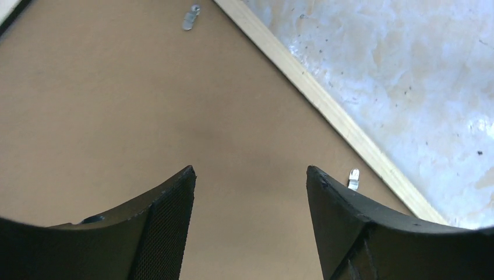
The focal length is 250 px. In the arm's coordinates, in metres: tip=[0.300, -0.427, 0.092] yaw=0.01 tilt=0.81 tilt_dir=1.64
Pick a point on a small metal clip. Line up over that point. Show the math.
Small metal clip: pixel (191, 16)
Where the gripper would land: (255, 157)
Error right in the picture ~ -0.055 m
Error up in the picture ~ 0.119 m
Picture right, in the arm's axes = (cos(yaw), sin(yaw)) = (cos(0.01), sin(0.01)) = (1.000, 0.010)
Picture up, in the arm's axes = (-sin(yaw), cos(yaw)) = (-0.010, 1.000)
Move = error right * picture right + error up * picture up = -0.055 * (1.000, 0.010) + 0.119 * (-0.010, 1.000) = (-0.056, 0.118) m
New position = tip + move = (0.300, -0.427) + (-0.056, 0.118) = (0.244, -0.309) m
Distance to move = sqrt((-0.056)**2 + 0.118**2) = 0.131 m
Lined up before moving (within 0.02 m)? 0.131 >= 0.02, so no
